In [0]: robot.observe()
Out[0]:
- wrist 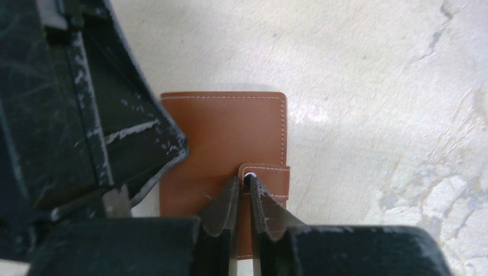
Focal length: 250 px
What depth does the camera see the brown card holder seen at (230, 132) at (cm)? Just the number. 15.1
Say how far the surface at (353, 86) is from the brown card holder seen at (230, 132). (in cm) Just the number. 9.7
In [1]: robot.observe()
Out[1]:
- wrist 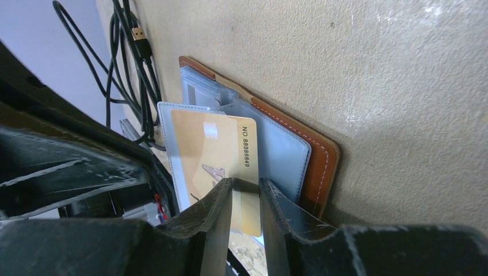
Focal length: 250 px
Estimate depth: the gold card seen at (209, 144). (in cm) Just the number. 14.9
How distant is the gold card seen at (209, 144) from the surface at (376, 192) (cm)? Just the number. 9.2
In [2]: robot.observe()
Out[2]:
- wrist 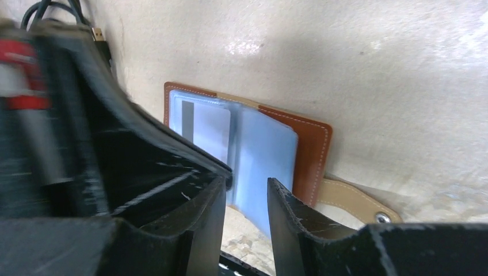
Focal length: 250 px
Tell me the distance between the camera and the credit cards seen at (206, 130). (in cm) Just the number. 21.2
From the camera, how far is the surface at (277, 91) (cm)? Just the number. 18.5
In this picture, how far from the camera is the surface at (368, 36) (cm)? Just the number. 14.8
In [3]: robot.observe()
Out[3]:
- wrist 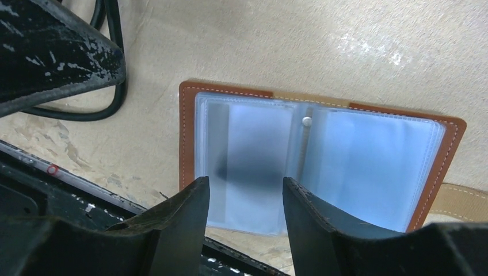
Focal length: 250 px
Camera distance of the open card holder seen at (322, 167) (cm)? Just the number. 15.1
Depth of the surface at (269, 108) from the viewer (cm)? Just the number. 14.7
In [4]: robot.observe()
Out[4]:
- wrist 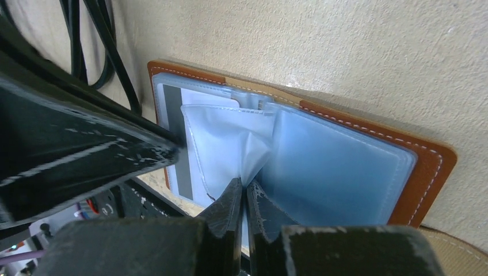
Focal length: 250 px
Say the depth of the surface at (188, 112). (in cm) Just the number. 14.3
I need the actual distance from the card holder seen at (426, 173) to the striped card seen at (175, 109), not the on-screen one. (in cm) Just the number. 12.7
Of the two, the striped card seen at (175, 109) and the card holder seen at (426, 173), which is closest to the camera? card holder
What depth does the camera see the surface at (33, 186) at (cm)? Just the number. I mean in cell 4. 11.5
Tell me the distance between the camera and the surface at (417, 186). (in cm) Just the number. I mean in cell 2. 15.6
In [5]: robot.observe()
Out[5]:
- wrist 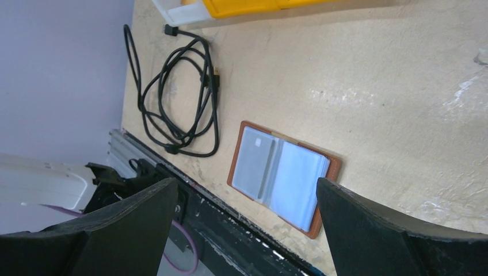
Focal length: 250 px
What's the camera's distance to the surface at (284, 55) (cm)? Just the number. 32.1
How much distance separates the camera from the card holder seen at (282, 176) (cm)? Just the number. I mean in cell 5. 31.7
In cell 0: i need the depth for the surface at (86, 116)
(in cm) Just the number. 6.4
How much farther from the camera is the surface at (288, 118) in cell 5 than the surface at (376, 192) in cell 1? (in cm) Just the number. 22.8
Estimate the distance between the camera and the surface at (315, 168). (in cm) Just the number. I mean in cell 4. 11.2
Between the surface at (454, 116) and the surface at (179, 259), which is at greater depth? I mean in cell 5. surface at (179, 259)
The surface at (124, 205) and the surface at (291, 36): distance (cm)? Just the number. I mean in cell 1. 41.7
